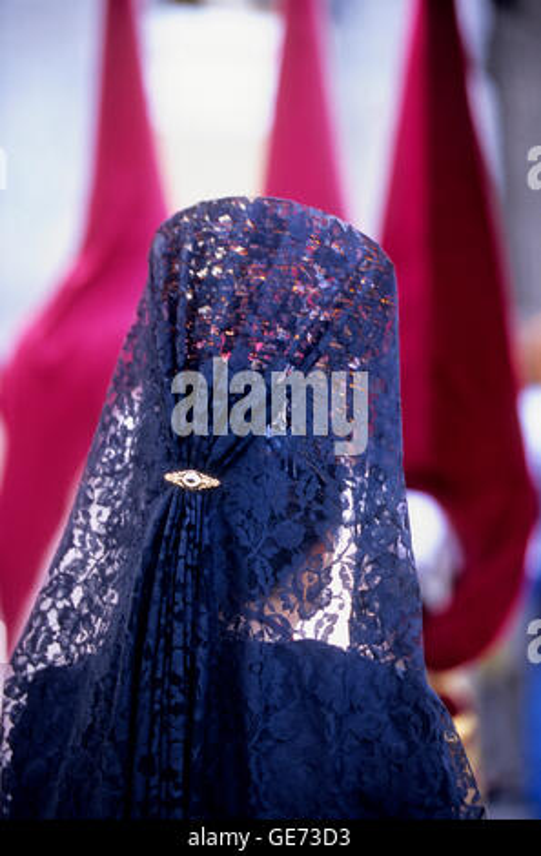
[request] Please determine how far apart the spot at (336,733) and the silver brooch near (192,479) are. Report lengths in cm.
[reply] About 27.4 centimeters
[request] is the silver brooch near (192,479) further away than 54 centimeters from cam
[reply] Yep
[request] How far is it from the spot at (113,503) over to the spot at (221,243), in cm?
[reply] About 28.4 centimeters
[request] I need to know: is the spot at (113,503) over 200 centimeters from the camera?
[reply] Nope
